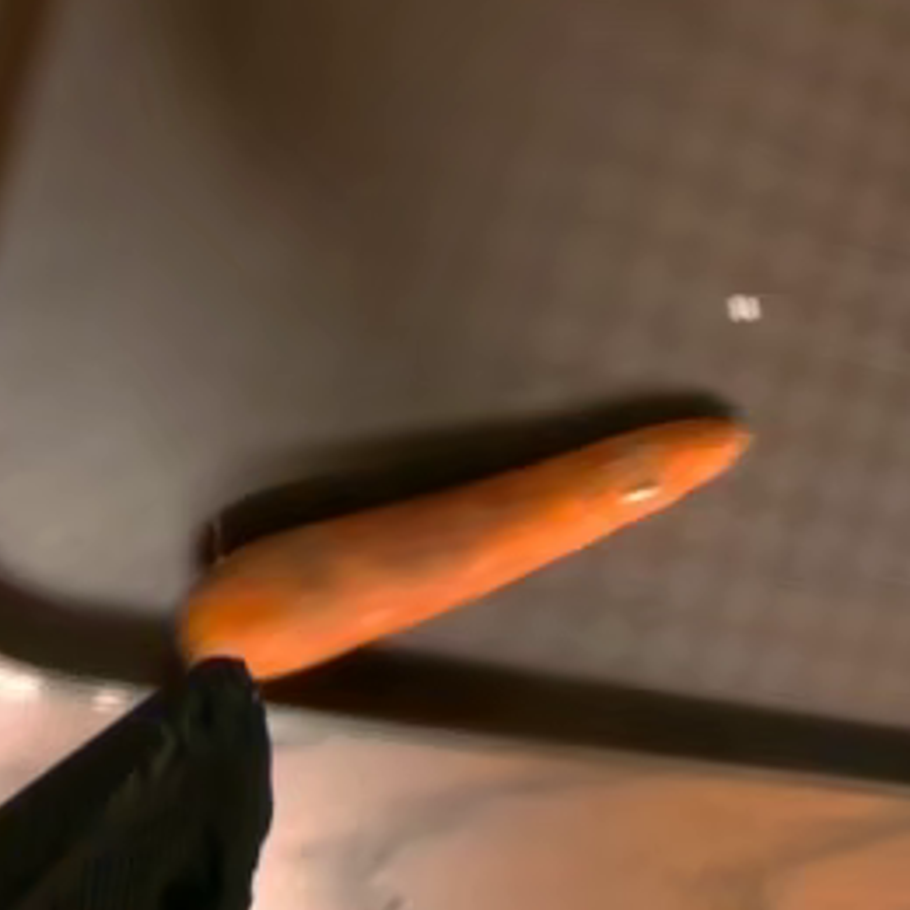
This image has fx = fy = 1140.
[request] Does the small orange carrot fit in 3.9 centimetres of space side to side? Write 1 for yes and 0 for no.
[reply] 1
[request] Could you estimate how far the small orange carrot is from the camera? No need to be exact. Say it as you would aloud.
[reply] Twenty-three centimetres
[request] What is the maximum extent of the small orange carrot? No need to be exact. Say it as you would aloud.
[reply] Thirteen centimetres
